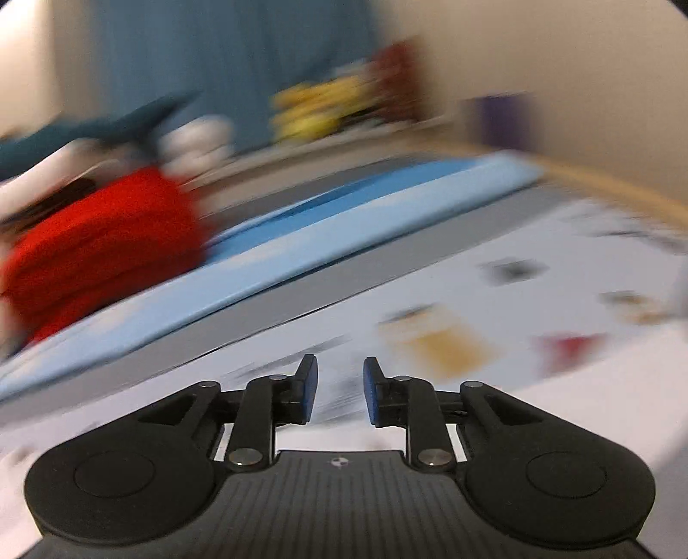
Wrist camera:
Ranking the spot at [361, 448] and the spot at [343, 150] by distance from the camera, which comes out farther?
the spot at [343, 150]
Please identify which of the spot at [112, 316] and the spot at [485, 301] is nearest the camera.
the spot at [485, 301]
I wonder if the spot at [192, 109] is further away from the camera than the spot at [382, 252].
yes
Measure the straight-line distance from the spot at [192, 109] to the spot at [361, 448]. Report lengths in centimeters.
178.5 cm
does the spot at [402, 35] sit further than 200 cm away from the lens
no
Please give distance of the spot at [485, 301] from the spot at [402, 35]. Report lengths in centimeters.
122.6 cm
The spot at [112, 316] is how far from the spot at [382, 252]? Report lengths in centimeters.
52.0 cm
